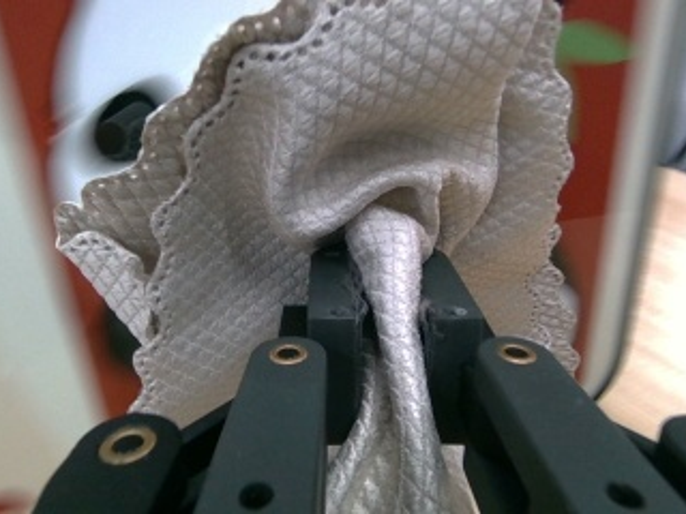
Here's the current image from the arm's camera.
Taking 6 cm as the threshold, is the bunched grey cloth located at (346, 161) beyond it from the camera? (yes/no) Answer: Yes
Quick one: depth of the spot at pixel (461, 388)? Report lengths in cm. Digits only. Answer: 8
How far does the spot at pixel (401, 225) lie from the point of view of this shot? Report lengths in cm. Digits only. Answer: 9
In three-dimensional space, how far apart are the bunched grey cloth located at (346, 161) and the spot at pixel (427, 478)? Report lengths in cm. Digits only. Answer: 6
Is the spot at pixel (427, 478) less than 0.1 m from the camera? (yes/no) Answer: Yes
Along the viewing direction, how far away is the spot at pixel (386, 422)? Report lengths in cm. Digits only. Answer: 8
